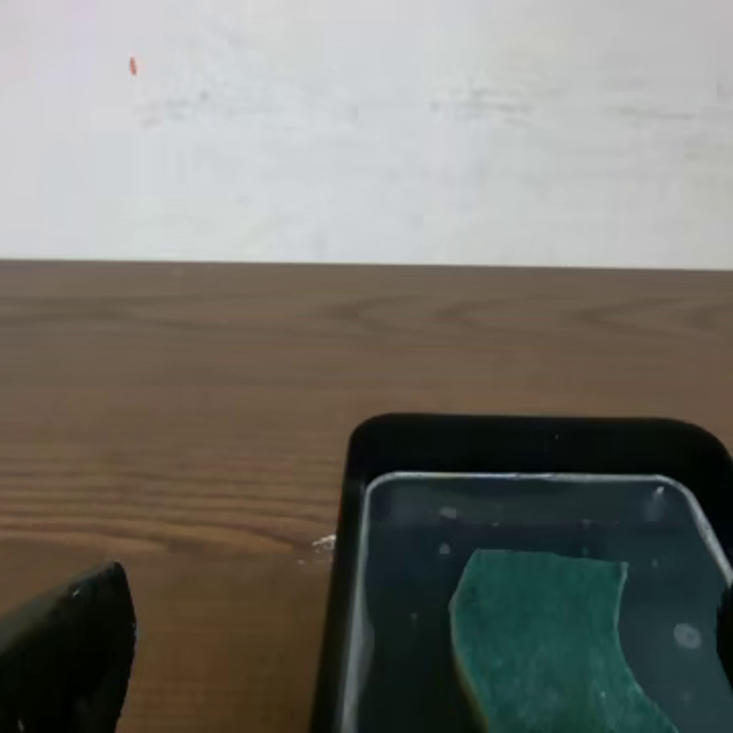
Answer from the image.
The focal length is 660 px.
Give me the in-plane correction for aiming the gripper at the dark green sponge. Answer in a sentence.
In the wrist camera view, aligning the jaws with the dark green sponge takes a move of 4.2 cm to the right and 12.6 cm down.
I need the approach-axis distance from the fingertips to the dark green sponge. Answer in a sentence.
Counting only the direction the gripper points, the dark green sponge is ahead of the jaw tips by 8.7 cm.
